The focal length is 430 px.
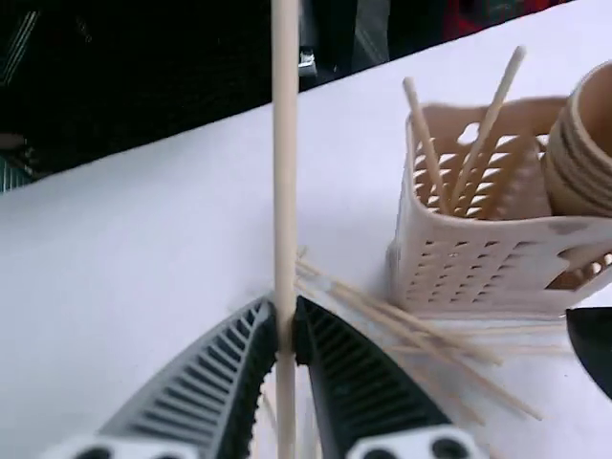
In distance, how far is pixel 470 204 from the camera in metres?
0.315

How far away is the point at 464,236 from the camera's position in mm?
221

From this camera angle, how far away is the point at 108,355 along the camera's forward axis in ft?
1.144

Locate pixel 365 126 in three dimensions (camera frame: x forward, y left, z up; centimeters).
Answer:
(43.1, -5.9, 10.4)

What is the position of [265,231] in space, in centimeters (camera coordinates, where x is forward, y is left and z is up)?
(38.7, 3.7, -0.1)

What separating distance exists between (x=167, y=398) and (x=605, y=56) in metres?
0.522

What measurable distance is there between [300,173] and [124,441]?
0.351 m

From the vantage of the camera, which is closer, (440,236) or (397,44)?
(440,236)

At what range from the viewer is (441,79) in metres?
0.446

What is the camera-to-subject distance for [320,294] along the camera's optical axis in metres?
0.353

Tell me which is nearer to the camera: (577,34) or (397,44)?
(577,34)

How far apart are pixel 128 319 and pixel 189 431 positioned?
0.310m

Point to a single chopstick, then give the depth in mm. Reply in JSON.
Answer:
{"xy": [284, 143], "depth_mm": 116}

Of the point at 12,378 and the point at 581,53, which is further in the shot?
the point at 581,53

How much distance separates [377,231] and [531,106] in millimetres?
165

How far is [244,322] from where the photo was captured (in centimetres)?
11.7

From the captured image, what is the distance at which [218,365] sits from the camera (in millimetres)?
98

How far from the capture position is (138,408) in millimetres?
84
